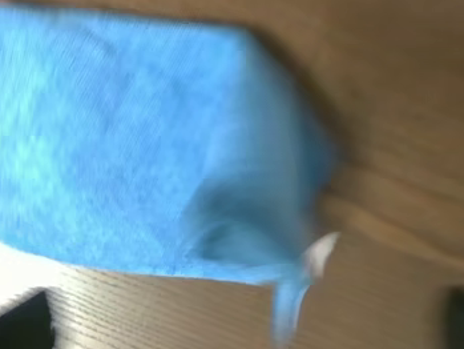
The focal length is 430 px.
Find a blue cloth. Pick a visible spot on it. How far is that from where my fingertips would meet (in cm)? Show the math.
Where the fingertips would meet: at (241, 319), depth ≈ 9.5 cm
Blue cloth: at (132, 156), depth ≈ 29.2 cm
Ahead = object depth − fingertip depth = 29.2 − 9.5 = 19.7 cm
Right of the fingertips ≈ -7.4 cm
Down from the fingertips ≈ -3.8 cm
Total distance = √(ahead² + right² + down²) = √(19.7² + (-7.4)² + (-3.8)²) = 21.4 cm
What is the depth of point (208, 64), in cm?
28.7
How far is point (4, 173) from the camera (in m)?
0.290
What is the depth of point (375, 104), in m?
0.301
